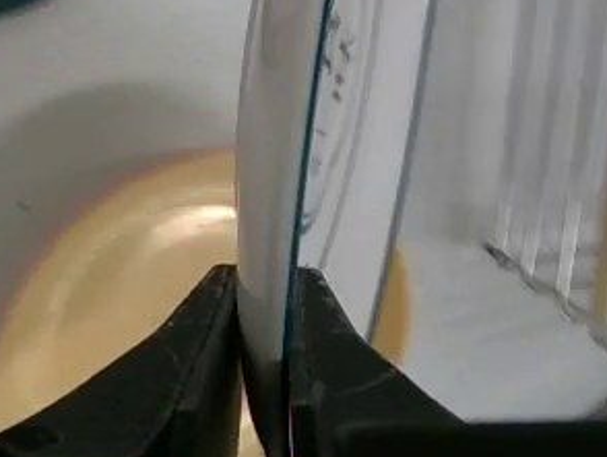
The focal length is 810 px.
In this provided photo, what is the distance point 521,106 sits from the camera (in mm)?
473

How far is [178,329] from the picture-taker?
10.7 cm

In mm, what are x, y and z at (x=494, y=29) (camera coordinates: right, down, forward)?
(106, -110, 445)

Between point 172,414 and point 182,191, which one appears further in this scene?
point 182,191

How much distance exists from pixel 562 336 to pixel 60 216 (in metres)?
0.366

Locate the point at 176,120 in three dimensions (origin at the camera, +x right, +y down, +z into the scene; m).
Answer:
(-0.057, -0.048, 0.358)

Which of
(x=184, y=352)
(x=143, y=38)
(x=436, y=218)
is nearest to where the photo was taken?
(x=184, y=352)

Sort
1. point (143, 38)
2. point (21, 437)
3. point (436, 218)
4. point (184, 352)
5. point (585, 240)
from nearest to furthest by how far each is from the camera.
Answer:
point (21, 437) < point (184, 352) < point (143, 38) < point (436, 218) < point (585, 240)

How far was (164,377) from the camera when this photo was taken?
3.58 inches

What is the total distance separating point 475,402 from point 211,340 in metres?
0.454

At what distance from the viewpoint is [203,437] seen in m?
0.081

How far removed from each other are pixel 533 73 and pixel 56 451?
446mm

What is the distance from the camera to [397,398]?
0.085m

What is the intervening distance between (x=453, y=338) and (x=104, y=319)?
0.228m

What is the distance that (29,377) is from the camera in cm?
34.9

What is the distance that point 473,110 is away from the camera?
455 millimetres

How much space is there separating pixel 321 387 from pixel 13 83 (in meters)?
0.267

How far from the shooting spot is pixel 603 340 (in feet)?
1.933

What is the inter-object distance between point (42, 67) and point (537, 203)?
31.6 cm

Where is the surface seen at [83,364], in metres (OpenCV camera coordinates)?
(-0.098, 0.061, 0.362)

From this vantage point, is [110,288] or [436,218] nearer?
[110,288]

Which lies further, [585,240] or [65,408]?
[585,240]

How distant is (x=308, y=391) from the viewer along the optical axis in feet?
0.284
